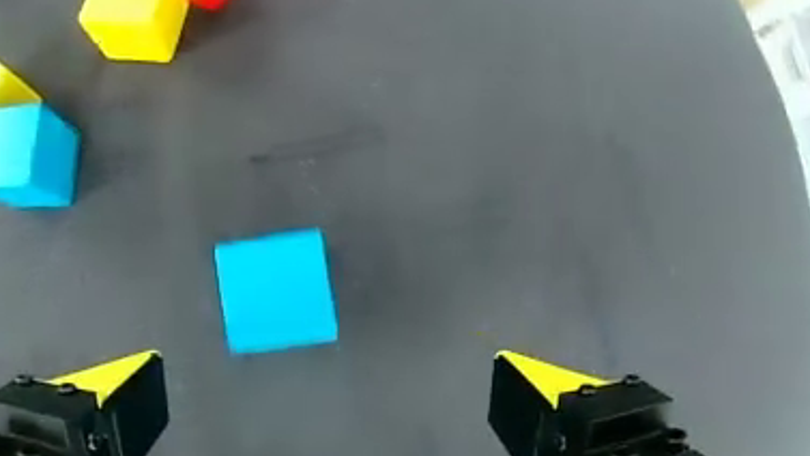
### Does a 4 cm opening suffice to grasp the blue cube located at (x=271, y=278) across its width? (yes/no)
yes

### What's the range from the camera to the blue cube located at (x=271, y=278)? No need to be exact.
12 cm

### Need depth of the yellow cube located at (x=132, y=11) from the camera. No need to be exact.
13 cm

